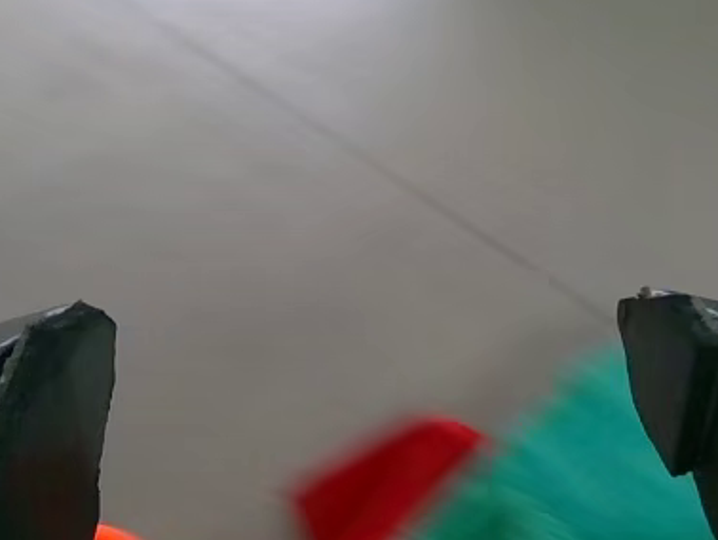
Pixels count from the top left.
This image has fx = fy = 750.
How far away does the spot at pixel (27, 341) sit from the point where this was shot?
~7.7 cm.
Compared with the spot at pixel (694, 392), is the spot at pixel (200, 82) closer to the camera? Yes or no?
No.
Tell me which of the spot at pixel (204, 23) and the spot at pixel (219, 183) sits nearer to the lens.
The spot at pixel (219, 183).
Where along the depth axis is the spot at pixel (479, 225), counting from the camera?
~29.6 cm.
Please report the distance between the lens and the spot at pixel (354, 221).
~28.8 cm.
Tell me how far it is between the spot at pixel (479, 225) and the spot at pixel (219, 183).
~10.3 cm.
